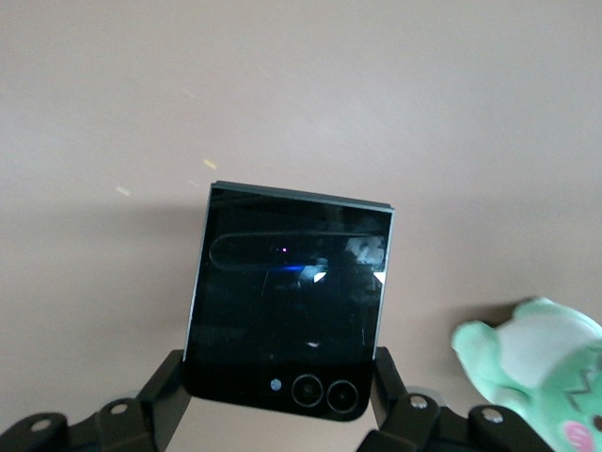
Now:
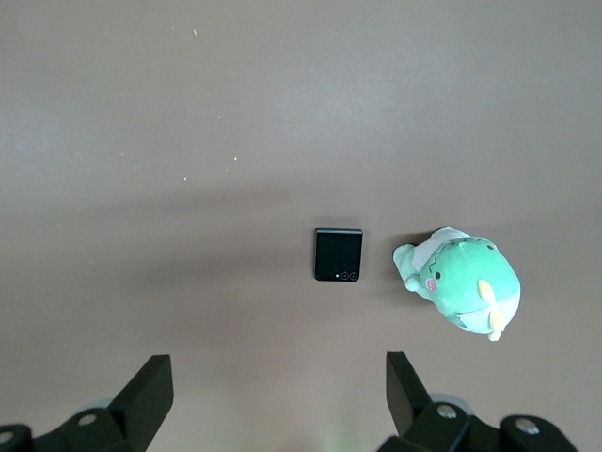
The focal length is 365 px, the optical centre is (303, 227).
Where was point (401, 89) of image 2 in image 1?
[490, 74]
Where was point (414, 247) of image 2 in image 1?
[494, 331]
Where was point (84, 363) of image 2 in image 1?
out of view
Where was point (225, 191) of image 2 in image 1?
[188, 216]
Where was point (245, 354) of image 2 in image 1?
out of view
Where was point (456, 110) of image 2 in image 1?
[574, 115]
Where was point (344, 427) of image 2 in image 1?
out of view
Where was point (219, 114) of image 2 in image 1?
[189, 87]
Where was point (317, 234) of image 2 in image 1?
hidden
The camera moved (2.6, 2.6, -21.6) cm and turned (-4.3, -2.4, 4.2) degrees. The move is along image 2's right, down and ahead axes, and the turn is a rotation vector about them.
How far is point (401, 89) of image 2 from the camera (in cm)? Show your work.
In image 1: (490, 74)
Lens distortion: small
Corrected for the turn = (490, 74) rotated by (4.3, 2.4, -4.2) degrees = (504, 22)
Parallax in x = 504 - 401 = 103 px
Pixels from centre = 504 - 303 = 201 px
Depth = (focal length * move right - pixels from centre * move ahead) / parallax = (365 * 2.6 - 201 * (-21.6)) / 103 = (949 - (-4341.6)) / 103 = 5290.6 / 103 = 51.4 cm
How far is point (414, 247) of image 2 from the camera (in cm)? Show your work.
In image 1: (494, 331)
Lens distortion: small
Corrected for the turn = (494, 331) rotated by (4.3, 2.4, -4.2) degrees = (517, 289)
Parallax in x = 517 - 414 = 103 px
Pixels from centre = 517 - 303 = 214 px
Depth = (focal length * move right - pixels from centre * move ahead) / parallax = (365 * 2.6 - 214 * (-21.6)) / 103 = (949 - (-4622.4)) / 103 = 5571.4 / 103 = 54.1 cm
